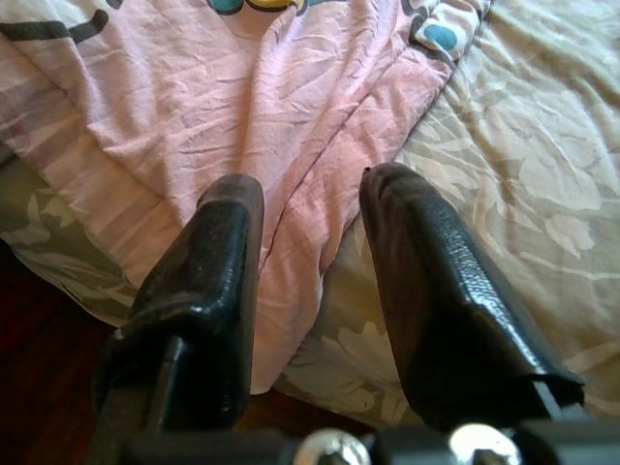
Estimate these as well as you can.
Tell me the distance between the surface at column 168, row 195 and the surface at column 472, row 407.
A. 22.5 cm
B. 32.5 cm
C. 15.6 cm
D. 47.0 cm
A. 22.5 cm
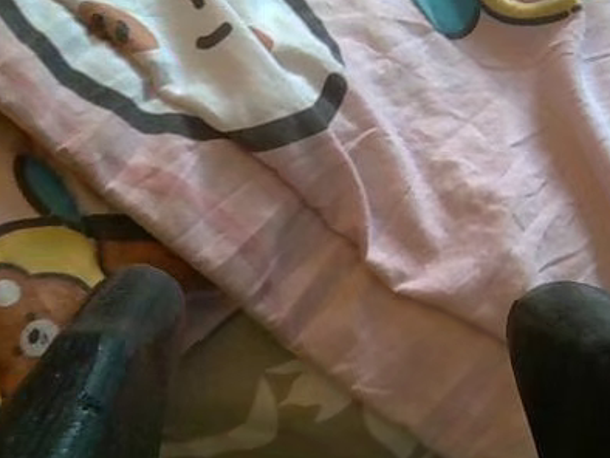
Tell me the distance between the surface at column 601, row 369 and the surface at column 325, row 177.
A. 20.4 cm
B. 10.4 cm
A. 20.4 cm
